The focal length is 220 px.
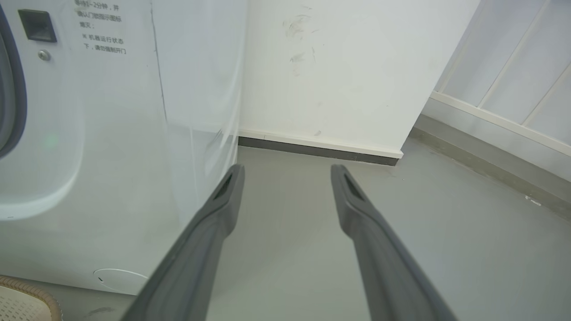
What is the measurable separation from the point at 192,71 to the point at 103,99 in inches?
3.67

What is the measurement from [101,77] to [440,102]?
1615 mm

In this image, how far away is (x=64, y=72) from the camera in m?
0.180

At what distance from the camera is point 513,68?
1.063 m

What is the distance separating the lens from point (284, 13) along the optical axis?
685 mm

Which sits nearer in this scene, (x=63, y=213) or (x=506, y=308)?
(x=63, y=213)

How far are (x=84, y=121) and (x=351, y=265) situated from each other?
23.70 inches

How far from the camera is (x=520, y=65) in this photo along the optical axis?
104.1cm

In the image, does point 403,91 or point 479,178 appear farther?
point 479,178

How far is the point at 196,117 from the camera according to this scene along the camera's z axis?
0.911ft

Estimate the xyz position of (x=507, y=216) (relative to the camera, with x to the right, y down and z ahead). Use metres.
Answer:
(0.869, 0.226, 0.815)

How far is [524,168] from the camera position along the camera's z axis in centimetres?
104.0

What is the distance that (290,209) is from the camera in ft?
2.275

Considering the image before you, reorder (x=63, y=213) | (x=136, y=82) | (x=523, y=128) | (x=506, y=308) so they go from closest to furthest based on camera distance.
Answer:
(x=136, y=82), (x=63, y=213), (x=506, y=308), (x=523, y=128)

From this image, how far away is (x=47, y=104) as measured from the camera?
0.651ft

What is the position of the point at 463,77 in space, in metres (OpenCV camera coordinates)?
(1.013, -0.462, 1.208)

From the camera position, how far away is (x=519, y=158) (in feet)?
3.721

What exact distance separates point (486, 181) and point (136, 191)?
1347mm

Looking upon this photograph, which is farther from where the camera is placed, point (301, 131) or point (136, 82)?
point (301, 131)

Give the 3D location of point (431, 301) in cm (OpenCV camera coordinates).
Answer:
(3.7, 3.6, 5.4)

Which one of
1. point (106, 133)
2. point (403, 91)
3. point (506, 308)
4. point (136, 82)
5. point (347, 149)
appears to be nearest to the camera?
point (136, 82)

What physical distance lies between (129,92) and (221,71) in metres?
0.240

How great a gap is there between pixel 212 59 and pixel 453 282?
77.4cm
